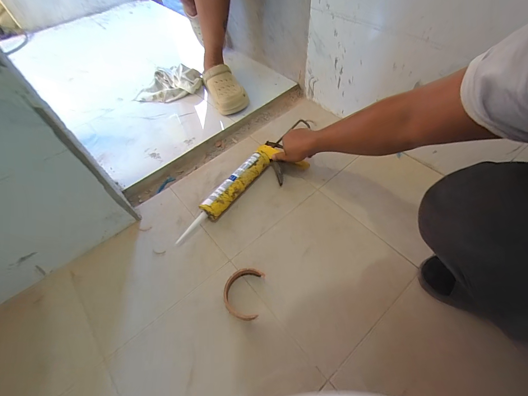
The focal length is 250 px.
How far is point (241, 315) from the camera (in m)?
0.510
